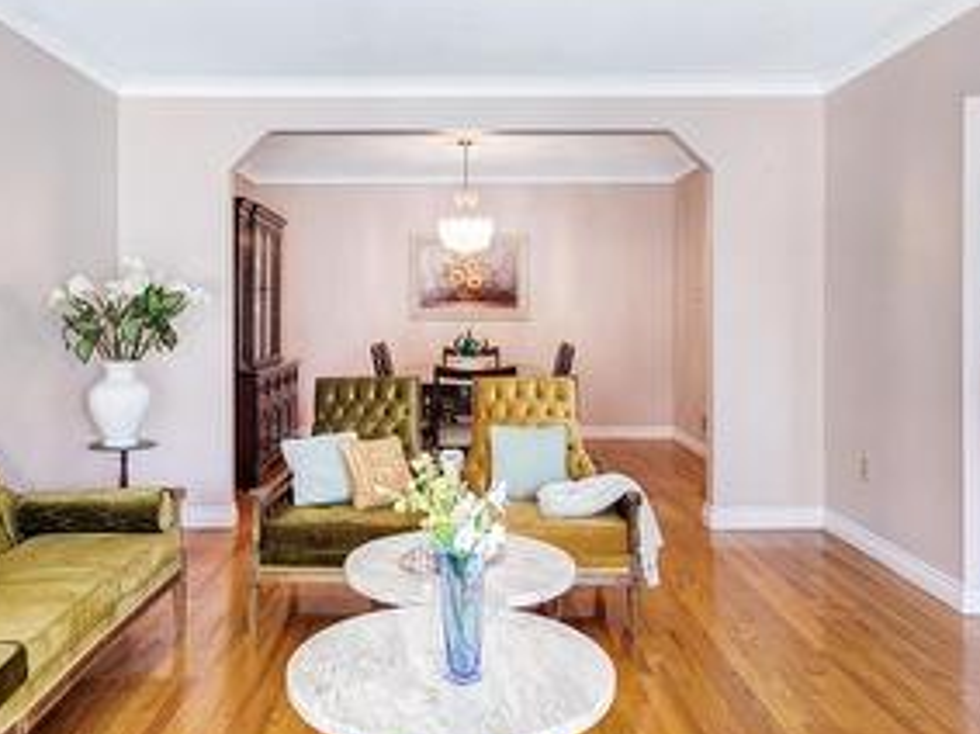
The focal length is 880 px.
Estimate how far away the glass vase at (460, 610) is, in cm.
196.1
